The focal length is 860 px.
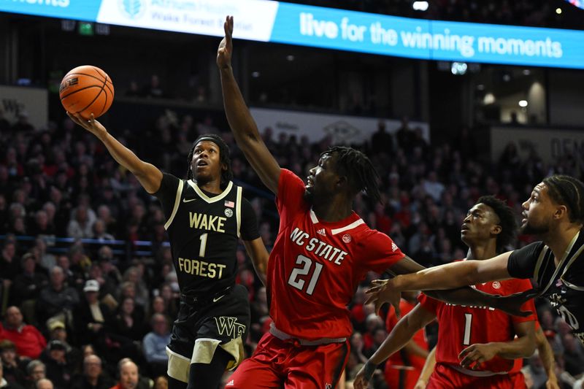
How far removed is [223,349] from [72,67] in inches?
670

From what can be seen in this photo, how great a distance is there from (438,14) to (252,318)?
13.6m

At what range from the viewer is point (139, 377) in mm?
9805

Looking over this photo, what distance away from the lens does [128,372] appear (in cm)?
934

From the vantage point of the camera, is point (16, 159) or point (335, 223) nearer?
point (335, 223)

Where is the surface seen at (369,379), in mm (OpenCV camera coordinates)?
(524, 1258, 5875)

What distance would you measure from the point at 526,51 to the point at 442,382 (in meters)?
18.9

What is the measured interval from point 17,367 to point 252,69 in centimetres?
1716

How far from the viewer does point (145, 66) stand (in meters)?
23.3

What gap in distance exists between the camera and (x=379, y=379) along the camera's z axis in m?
11.1

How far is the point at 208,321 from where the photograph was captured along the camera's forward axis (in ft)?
19.4

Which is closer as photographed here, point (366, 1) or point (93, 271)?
point (93, 271)

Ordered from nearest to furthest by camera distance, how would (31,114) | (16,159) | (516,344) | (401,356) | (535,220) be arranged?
1. (535,220)
2. (516,344)
3. (401,356)
4. (16,159)
5. (31,114)

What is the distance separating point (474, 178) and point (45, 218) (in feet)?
36.8

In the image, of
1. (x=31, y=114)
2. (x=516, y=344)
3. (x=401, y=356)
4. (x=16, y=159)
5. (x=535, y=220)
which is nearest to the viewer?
(x=535, y=220)

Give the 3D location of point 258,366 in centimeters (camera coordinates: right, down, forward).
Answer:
(-20, 103, 517)

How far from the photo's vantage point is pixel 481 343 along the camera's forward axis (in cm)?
611

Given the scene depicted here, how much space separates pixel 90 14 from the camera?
17562mm

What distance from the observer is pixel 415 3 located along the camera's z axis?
22.9m

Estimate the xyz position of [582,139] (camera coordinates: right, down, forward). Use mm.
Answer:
(8540, -1607, 25328)

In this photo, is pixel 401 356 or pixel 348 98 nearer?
pixel 401 356

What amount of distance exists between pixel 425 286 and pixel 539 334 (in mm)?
1627

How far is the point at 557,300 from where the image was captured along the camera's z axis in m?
4.82
